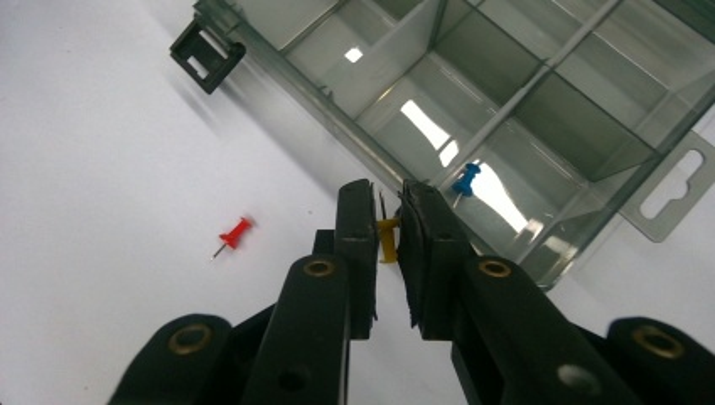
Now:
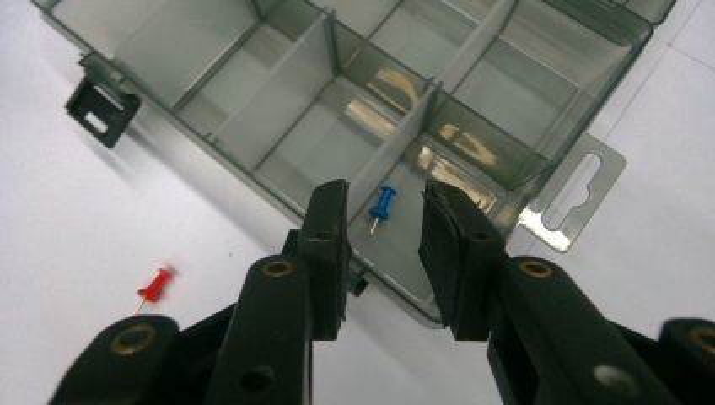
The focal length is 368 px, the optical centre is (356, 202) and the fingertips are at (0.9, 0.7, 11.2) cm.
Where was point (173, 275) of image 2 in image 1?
[252, 225]
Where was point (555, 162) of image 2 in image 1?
[662, 153]
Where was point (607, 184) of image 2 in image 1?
[708, 182]
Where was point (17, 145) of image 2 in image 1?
[109, 84]
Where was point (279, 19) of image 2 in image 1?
out of view
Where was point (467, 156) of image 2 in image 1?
[553, 143]
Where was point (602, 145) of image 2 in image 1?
[707, 144]
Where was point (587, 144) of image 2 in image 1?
[692, 140]
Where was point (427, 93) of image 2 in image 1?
[539, 73]
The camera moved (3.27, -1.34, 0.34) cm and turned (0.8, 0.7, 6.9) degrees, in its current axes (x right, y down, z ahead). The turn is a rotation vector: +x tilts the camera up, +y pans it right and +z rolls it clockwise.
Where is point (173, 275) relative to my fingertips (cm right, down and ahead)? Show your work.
Match in image 1: (252, 225)
Lens distortion: small
With the camera's turn undone = (252, 225) rotated by (-0.8, -0.7, -6.9) degrees = (251, 243)
Parallax in x = 251 - 173 = 78 px
Pixels from centre = 251 - 356 = -105 px
Depth = (focal length * move right - pixels from centre * move ahead) / parallax = (368 * 3.27 - (-105) * 0.34) / 78 = (1203.36 - (-35.7)) / 78 = 1239.06 / 78 = 15.9 cm
Right of the camera = (x - centre x) * depth / focal length = (173 - 356) * 15.9 / 368 = -7.9 cm
Down from the camera = (y - centre y) * depth / focal length = (275 - 202) * 15.9 / 368 = 3.2 cm
From the fingertips = (right, down, depth) - fingertips = (-7.9, 3.2, 15.9) - (0.9, 0.7, 11.2) = (-8.8, 2.5, 4.7) cm
Between the fingers? no
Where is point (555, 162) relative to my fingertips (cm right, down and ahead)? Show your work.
Match in image 1: (662, 153)
Lens distortion: small
With the camera's turn undone = (662, 153) rotated by (-0.8, -0.7, -6.9) degrees = (646, 123)
Parallax in x = 646 - 555 = 91 px
Pixels from centre = 646 - 356 = 290 px
Depth = (focal length * move right - pixels from centre * move ahead) / parallax = (368 * 3.27 - 290 * 0.34) / 91 = (1203.36 - 98.6) / 91 = 1104.76 / 91 = 12.1 cm
Right of the camera = (x - centre x) * depth / focal length = (555 - 356) * 12.1 / 368 = 6.5 cm
Down from the camera = (y - centre y) * depth / focal length = (162 - 202) * 12.1 / 368 = -1.3 cm
From the fingertips = (right, down, depth) - fingertips = (6.5, -1.3, 12.1) - (0.9, 0.7, 11.2) = (5.6, -2.0, 0.9) cm
Between the fingers? no
